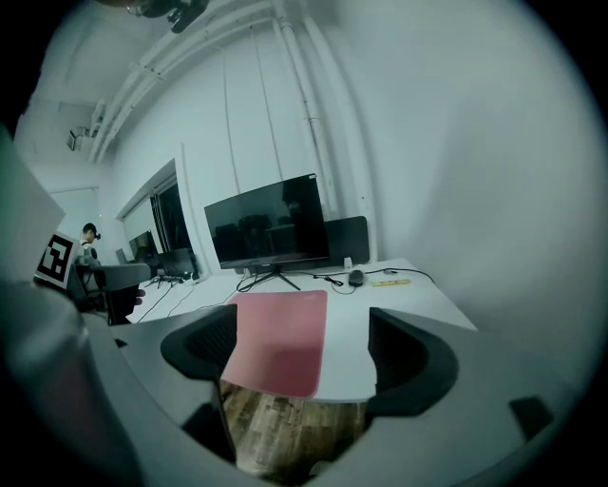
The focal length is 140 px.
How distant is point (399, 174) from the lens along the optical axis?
633 millimetres

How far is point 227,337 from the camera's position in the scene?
0.066m

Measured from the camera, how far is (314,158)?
0.666 meters

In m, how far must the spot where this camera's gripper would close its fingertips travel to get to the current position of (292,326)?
0.378

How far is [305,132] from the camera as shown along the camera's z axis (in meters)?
0.641

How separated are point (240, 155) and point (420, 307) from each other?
1.179 meters

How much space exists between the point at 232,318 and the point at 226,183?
3.385ft

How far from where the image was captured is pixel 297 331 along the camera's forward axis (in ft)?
1.277

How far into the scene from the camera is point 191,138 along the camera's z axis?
33.09 inches

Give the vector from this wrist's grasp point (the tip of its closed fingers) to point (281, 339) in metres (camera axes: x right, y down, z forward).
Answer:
(-0.053, 0.238, 0.263)

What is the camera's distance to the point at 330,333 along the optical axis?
1.183 feet

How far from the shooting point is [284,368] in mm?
273

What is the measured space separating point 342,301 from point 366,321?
12.9 cm

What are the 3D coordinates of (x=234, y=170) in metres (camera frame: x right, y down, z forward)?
(-0.452, -0.457, 0.850)

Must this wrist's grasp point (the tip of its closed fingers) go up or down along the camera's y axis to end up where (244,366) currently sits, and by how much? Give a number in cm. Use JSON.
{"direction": "down", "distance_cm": 27.5}

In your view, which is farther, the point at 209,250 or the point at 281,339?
the point at 209,250

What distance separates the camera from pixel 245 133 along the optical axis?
30.67 inches

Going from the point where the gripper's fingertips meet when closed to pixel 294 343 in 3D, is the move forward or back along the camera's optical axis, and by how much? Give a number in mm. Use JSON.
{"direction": "forward", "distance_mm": 239}

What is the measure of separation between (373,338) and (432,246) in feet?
2.210

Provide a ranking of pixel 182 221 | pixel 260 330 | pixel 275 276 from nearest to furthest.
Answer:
pixel 260 330 < pixel 275 276 < pixel 182 221

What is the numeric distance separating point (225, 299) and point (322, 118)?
43.27 inches

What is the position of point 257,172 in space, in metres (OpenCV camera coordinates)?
(-0.277, -0.417, 0.828)

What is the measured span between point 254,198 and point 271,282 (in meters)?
0.435

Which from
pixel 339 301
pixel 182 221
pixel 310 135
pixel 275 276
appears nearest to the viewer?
pixel 339 301

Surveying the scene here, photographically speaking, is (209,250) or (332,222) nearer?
(332,222)

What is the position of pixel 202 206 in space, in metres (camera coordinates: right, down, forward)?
(-0.757, -0.249, 0.954)
